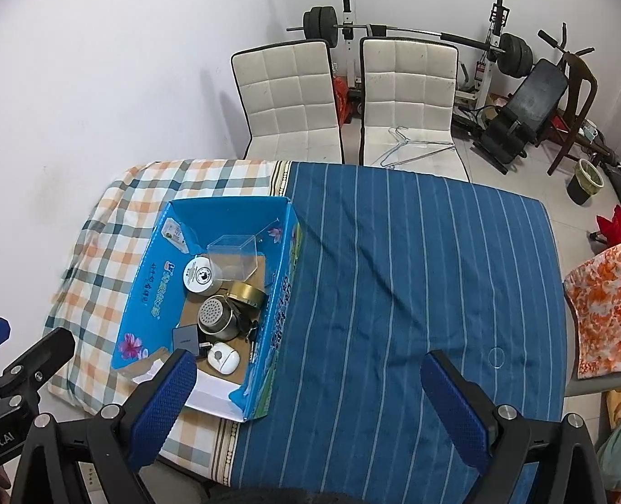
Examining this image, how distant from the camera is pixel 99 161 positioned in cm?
61.1

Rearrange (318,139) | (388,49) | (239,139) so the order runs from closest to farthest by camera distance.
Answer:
(388,49), (318,139), (239,139)

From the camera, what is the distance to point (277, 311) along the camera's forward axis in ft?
1.30

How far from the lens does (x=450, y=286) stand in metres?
0.46

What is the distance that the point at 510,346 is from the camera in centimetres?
38.5

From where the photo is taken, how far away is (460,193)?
54.8 cm

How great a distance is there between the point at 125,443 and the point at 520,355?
21.97 inches

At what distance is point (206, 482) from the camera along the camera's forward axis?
61.3cm

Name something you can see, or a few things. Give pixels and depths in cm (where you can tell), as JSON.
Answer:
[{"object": "blue striped cloth", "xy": [423, 282], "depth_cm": 46.8}, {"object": "orange floral cloth", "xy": [618, 300]}, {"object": "white oval case", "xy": [222, 357], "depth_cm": 42.6}, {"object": "metal strainer cup", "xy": [216, 317], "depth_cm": 42.7}, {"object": "grey square charger", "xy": [185, 338], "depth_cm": 44.0}, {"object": "open blue cardboard box", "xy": [145, 292], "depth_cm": 43.6}]

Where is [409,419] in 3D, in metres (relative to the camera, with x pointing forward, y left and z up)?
(0.364, -0.159, -0.264)

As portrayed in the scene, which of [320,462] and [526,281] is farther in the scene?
[526,281]

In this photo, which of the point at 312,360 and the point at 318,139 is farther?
the point at 318,139

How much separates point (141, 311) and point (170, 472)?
619mm

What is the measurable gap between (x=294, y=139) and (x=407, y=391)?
3.607 ft

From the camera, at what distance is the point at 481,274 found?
1.497 ft

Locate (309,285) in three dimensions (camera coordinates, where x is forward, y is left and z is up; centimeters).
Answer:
(49.8, 0.1, -6.0)

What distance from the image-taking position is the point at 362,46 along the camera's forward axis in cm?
86.5

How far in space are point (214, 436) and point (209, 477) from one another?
0.09m
